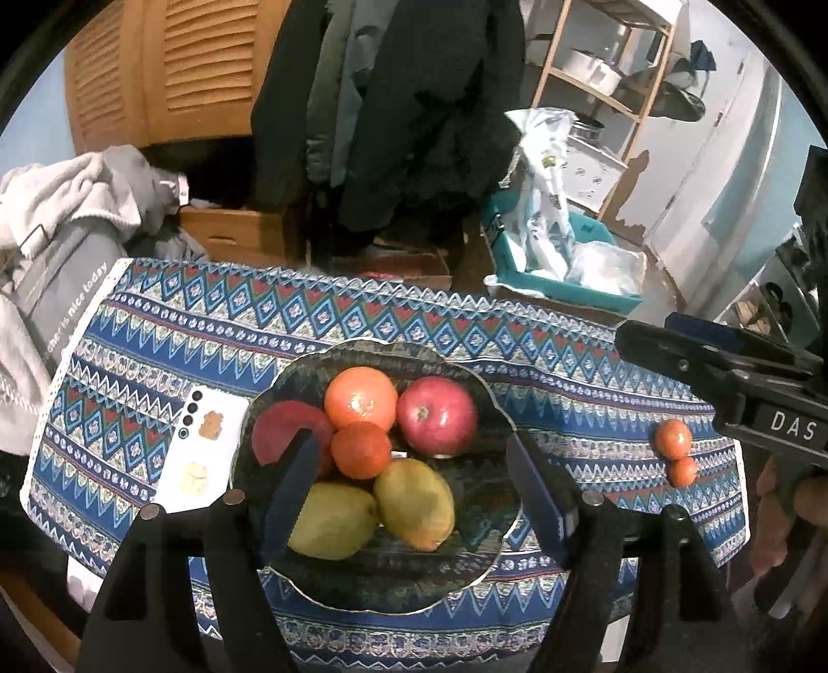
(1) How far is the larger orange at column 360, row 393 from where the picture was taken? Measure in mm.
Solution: 264 millimetres
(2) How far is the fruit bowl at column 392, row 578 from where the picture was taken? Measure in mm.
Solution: 220 millimetres
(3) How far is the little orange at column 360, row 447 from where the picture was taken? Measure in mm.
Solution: 224 millimetres
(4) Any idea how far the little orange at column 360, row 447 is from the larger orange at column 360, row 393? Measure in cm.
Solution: 5.3 centimetres
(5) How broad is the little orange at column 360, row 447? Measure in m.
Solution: 0.045 metres
